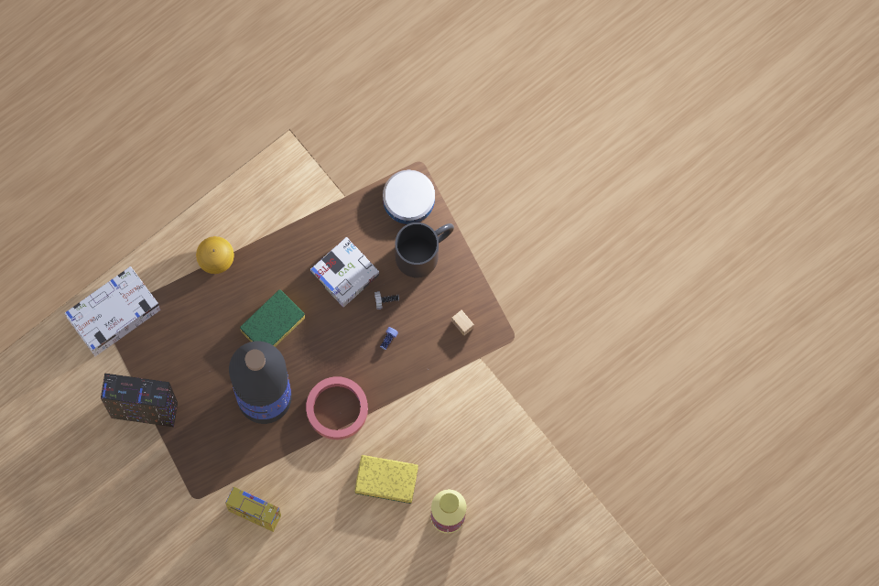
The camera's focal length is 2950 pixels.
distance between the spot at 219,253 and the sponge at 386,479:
0.45 m
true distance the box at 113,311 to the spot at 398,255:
0.47 m
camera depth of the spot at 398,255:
4.72 m
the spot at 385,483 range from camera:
4.71 m
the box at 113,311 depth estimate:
4.73 m
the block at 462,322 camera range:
4.76 m
